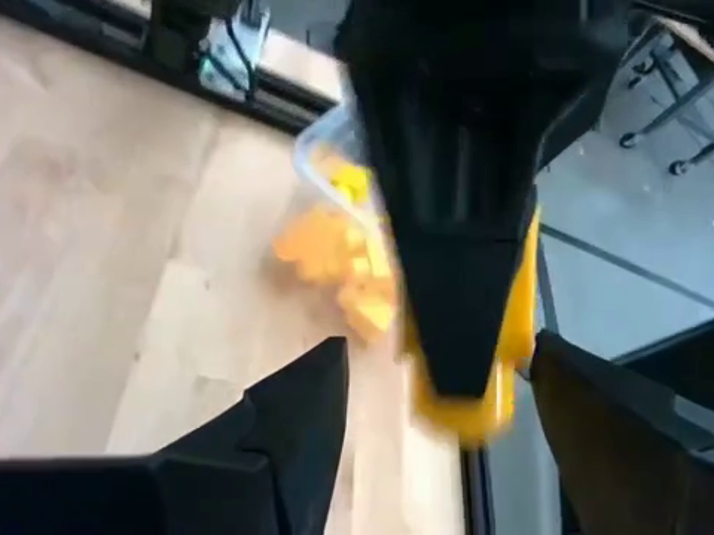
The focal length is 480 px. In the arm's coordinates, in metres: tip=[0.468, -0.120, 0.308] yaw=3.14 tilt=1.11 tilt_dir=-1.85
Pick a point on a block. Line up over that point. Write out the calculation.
Block: pixel (469, 415)
Spot straight below the gripper: (438, 351)
Gap right in the image: about 0.010 m
Gap up in the image: about -0.012 m
Image right, in the arm's axes = (cos(yaw), sin(yaw)) = (cos(3.14), sin(3.14)) = (-1.000, 0.002)
Image up, in the arm's axes = (-sin(yaw), cos(yaw)) = (-0.002, -1.000)
Move = gap right * image right + gap up * image up = 0.010 * (-1.000, 0.002) + (-0.012) * (-0.002, -1.000) = (-0.010, 0.012) m
Target = tip + move = (0.468, -0.120) + (-0.010, 0.012) = (0.458, -0.108) m
Length of the move = sqrt((-0.010)^2 + 0.012^2) = 0.016 m
Already lined up (within 0.02 m)? 0.016 < 0.02, so yes
